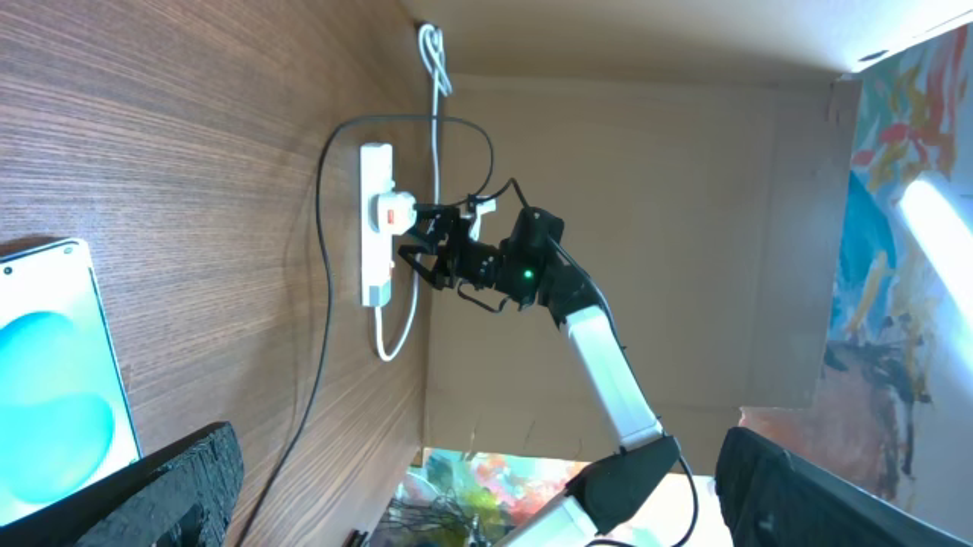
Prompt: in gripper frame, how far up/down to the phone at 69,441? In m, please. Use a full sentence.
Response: The up/down move of the end effector in its own frame that lines it up with the phone at 69,441 is 0.100 metres down.

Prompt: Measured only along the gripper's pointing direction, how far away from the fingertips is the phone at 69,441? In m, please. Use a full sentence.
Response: In the gripper's forward direction, the gap from the tips to the phone at 69,441 measures 0.102 metres.

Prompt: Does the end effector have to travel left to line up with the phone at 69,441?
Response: yep

